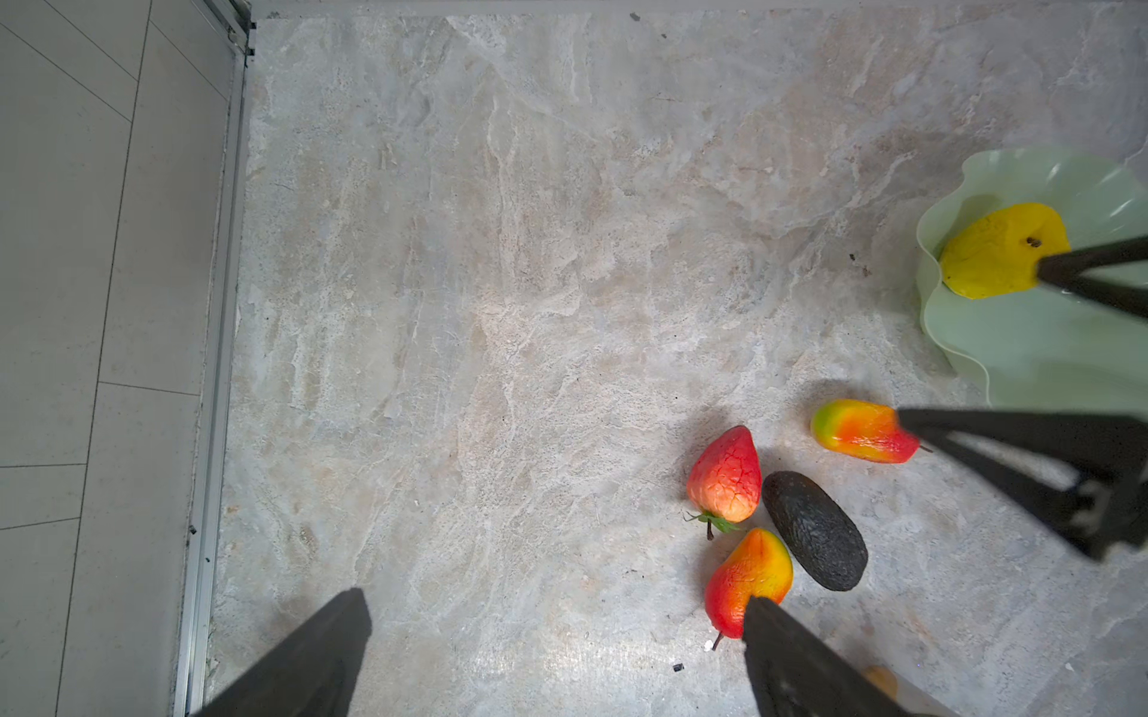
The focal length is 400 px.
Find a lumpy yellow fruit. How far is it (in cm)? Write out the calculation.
Position in the image: (990, 257)
Opposite edges: (991, 214), (1016, 291)
Apparent span = sqrt((1016 - 991)^2 + (291 - 214)^2) = 81 px
Physical span: about 6.7 cm
Distance from the camera = focal length * physical span / apparent span = 400 * 6.7 / 81 = 33.1 cm
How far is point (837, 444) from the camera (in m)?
0.33
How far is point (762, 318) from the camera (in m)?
0.37
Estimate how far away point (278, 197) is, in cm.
37.3
